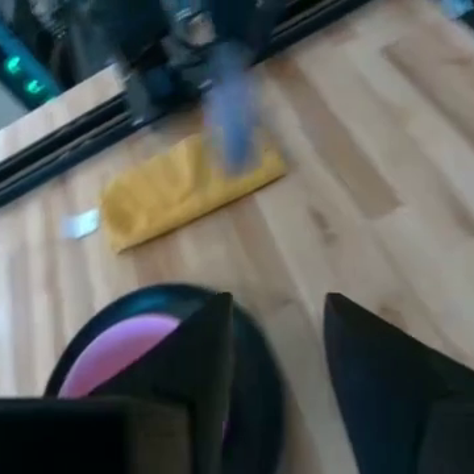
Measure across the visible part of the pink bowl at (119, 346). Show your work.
Actual size ≈ 11.0 cm
Edges: (61, 387), (165, 313)
Size in the image = √((165 - 61)² + (387 - 313)²) = 128 px
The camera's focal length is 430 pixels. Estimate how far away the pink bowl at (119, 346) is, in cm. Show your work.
Depth = focal length · actual size / size in the image = 430 · 11.0 / 128 = 37.0 cm
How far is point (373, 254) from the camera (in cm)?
41.0
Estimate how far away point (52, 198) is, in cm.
60.8
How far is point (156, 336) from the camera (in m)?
0.383
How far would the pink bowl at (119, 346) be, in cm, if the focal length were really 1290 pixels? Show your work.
Depth = focal length · actual size / size in the image = 1290 · 11.0 / 128 = 110.9 cm
